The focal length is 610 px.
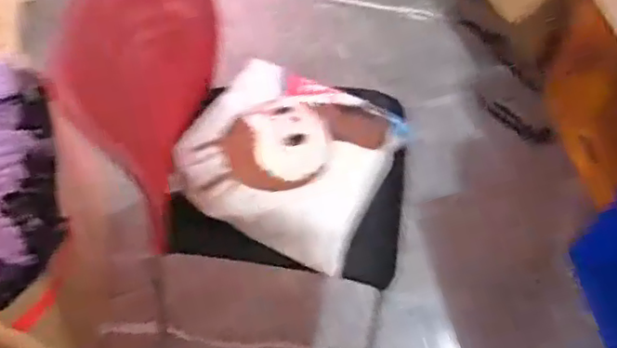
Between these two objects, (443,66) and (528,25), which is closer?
(528,25)

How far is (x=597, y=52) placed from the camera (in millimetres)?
1800

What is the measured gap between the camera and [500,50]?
7.784ft

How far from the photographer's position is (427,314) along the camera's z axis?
1538 mm

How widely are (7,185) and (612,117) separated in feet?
5.43

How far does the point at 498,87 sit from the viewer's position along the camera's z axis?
7.191ft

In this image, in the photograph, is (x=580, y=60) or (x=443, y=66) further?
(x=443, y=66)

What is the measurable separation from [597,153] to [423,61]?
27.88 inches

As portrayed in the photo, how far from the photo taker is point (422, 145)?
2422 mm

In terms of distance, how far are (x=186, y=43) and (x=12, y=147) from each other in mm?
387

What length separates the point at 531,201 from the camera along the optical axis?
1.75m

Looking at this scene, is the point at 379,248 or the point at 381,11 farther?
the point at 381,11

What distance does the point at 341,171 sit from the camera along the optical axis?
3.802ft

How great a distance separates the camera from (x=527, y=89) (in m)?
2.12

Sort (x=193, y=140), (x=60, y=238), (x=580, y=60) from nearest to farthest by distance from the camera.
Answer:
1. (x=60, y=238)
2. (x=193, y=140)
3. (x=580, y=60)

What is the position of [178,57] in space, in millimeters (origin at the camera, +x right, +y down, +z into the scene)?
(-256, -230, 1213)

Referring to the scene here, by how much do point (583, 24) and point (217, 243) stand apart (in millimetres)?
1301

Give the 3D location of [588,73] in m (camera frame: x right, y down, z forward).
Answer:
(0.855, -0.308, 1.875)

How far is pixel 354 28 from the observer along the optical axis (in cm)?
251.6

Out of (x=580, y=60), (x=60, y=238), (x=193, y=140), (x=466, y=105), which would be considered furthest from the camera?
(x=466, y=105)

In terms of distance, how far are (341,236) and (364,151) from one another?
176 millimetres

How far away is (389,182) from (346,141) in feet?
0.42

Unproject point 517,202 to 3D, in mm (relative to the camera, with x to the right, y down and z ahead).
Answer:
(592, 80, 1745)
